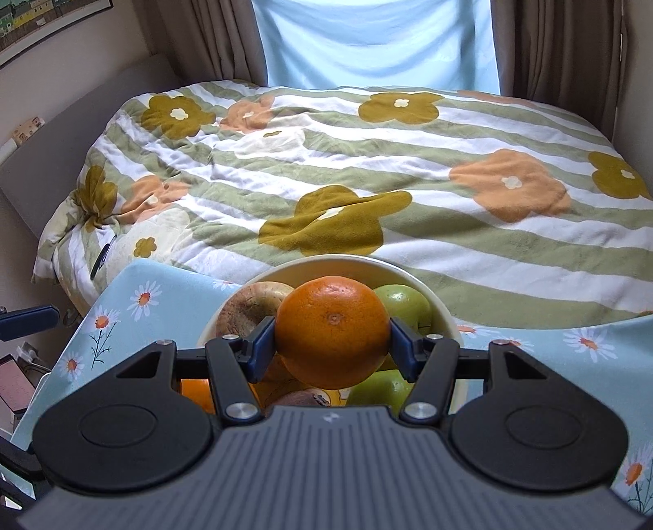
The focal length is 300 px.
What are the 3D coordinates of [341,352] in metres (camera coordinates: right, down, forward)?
(0.005, 0.039, 0.113)

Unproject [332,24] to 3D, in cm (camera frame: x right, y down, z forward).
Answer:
(1.2, -103.8, 111.5)

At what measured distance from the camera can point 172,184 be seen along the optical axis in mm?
868

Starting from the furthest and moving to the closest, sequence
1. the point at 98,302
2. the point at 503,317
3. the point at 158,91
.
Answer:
the point at 158,91
the point at 503,317
the point at 98,302

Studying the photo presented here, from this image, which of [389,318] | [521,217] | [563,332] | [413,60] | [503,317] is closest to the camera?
[389,318]

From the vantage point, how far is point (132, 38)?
1046 mm

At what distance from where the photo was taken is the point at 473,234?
0.510m

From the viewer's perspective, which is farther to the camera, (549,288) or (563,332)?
(549,288)

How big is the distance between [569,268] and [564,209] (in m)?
0.160

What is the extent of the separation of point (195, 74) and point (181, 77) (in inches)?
4.26

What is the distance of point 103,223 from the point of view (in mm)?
811

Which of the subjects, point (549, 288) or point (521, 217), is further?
point (521, 217)

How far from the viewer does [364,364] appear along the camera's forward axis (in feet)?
0.382

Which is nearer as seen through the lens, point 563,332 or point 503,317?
point 563,332

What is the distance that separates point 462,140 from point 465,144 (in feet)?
0.074

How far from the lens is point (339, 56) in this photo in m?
1.229

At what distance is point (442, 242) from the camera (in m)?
0.511

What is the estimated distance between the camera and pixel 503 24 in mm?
766

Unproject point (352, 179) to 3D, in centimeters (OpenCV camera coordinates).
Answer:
(5.2, -16.2, 69.1)

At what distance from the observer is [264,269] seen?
530 mm

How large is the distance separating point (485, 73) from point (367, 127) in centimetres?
76.7

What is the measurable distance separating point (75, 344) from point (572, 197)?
91.9cm

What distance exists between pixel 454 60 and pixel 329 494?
146.6cm
